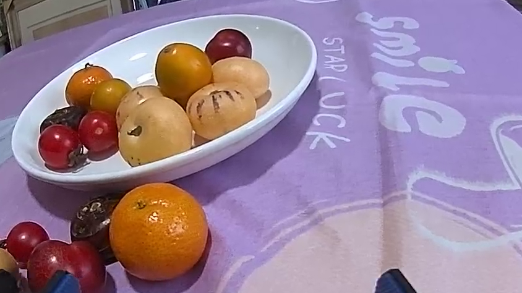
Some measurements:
Query: Does the fruit near (158, 228) fit in 80 millimeters of space side to side?
Result: Yes.
Query: So how far away from us is the white bowl in this picture? A rough figure will do.
Result: Approximately 309 millimeters.
Query: From the fruit near (158, 228), how far is the white bowl near (282, 47)? A rough figure will do.
Result: Approximately 210 millimeters.
